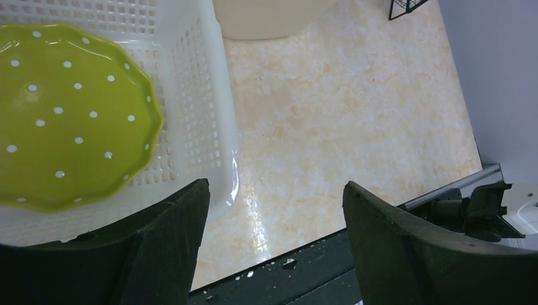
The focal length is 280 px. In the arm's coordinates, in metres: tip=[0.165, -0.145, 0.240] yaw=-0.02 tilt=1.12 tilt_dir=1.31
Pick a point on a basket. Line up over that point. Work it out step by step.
Basket: pixel (203, 95)
Where the gripper would land: (192, 198)
Offset right in the image ≈ -0.011 m (as if seen from straight overhead; perspective puts the point's pixel right of the landing spot)
Offset up in the image ≈ 0.108 m
Image right, in the arm's axes = (cos(yaw), sin(yaw)) = (cos(-0.02), sin(-0.02)) = (1.000, -0.020)
Image up, in the arm's axes = (-sin(yaw), cos(yaw)) = (0.020, 1.000)
Move = offset right · image right + offset up · image up = -0.011 · (1.000, -0.020) + 0.108 · (0.020, 1.000) = (-0.009, 0.108) m
Goal = tip + move = (0.165, -0.145) + (-0.009, 0.108) = (0.156, -0.037) m
Distance to move = √((-0.009)² + 0.108²) = 0.108 m
Lined up already (within 0.02 m)? 0.108 ≥ 0.02, so no
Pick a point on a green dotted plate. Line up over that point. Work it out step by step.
Green dotted plate: pixel (64, 114)
Where the gripper would land: (192, 198)
Offset right in the image ≈ -0.144 m
Offset up in the image ≈ 0.084 m
Image right, in the arm's axes = (cos(yaw), sin(yaw)) = (cos(-0.02), sin(-0.02)) = (1.000, -0.020)
Image up, in the arm's axes = (-sin(yaw), cos(yaw)) = (0.020, 1.000)
Move = offset right · image right + offset up · image up = -0.144 · (1.000, -0.020) + 0.084 · (0.020, 1.000) = (-0.142, 0.087) m
Goal = tip + move = (0.165, -0.145) + (-0.142, 0.087) = (0.023, -0.058) m
Distance to move = √((-0.142)² + 0.087²) = 0.167 m
Lined up already (within 0.02 m)? 0.167 ≥ 0.02, so no
